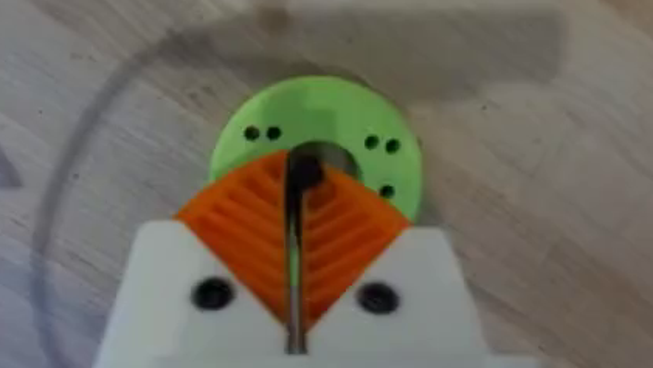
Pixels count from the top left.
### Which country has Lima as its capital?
Peru

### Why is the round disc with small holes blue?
It isn't blue; it's green.

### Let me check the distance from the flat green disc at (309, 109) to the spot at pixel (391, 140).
approx. 37 millimetres

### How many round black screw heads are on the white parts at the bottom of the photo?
There are two black screw heads on the white parts.

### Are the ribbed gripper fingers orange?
Yes, they are orange.

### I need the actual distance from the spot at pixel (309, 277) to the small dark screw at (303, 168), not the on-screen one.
approx. 42 millimetres

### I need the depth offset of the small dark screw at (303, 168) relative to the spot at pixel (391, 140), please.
approx. -52 millimetres

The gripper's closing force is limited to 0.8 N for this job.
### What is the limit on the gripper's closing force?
0.8 N

